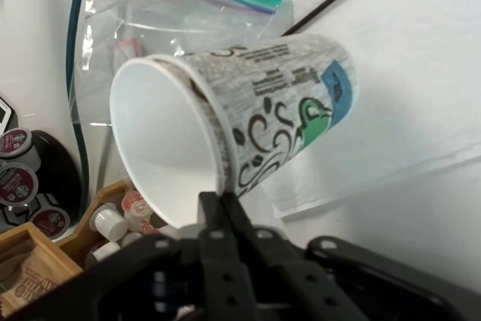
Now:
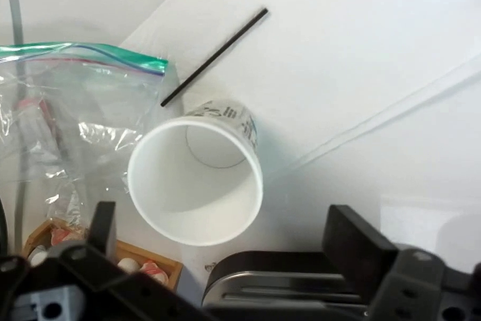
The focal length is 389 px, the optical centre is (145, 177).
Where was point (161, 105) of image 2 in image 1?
hidden
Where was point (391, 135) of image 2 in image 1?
out of view
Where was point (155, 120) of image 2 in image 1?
hidden
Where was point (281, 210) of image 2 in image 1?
[413, 223]
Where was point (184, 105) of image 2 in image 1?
hidden
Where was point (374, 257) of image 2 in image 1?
on the gripper
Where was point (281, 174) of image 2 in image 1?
[424, 170]
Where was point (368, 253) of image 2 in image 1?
on the gripper
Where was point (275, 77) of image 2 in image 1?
[444, 19]
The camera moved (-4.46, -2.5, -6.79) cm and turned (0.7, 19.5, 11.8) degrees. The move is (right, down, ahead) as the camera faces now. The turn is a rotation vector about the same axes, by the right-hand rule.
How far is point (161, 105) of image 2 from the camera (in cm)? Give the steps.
In image 1: hidden, so can't triangulate
Estimated depth ≈ 36.3 cm
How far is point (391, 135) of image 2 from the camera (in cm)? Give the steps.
In image 1: out of view, so can't triangulate
Estimated depth ≈ 31.2 cm
